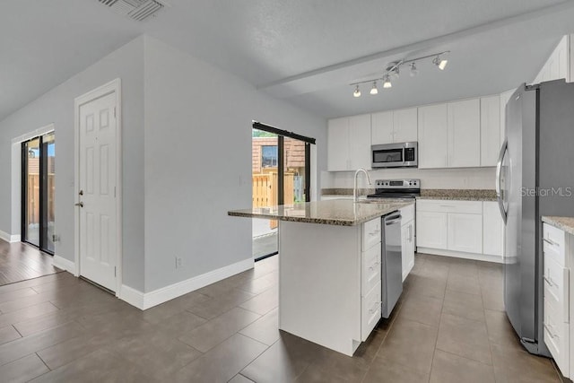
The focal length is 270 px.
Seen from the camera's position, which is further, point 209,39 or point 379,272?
point 209,39

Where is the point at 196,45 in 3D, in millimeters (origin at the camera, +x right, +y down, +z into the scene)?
(-847, -1374, 2555)

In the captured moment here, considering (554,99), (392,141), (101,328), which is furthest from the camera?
(392,141)

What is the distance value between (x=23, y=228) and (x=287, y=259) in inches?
235

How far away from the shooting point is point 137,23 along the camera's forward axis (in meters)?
2.21

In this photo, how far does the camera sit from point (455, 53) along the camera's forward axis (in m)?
2.59

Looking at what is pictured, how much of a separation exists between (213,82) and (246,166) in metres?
1.04

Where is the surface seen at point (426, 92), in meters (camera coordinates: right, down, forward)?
(1.97, -1.39, 3.83)

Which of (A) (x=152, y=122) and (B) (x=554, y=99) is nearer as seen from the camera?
(B) (x=554, y=99)

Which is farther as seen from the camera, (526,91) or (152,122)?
(152,122)

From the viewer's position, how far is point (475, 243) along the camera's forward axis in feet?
13.0

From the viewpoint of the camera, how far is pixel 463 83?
3.48 meters

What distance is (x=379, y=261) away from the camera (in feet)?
6.58

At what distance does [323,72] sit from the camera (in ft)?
9.91

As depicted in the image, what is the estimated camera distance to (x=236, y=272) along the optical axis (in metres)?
3.30

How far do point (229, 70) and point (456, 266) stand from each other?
385 cm

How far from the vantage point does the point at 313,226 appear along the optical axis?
1.83 meters

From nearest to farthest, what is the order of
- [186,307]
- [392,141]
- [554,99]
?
[554,99], [186,307], [392,141]

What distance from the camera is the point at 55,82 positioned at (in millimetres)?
3496

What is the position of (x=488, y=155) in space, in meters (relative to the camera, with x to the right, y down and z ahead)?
(2.99, -0.53, 4.04)

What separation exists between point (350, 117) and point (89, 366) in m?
4.97

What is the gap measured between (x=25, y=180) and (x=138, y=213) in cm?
461

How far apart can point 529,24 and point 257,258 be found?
3.68 metres
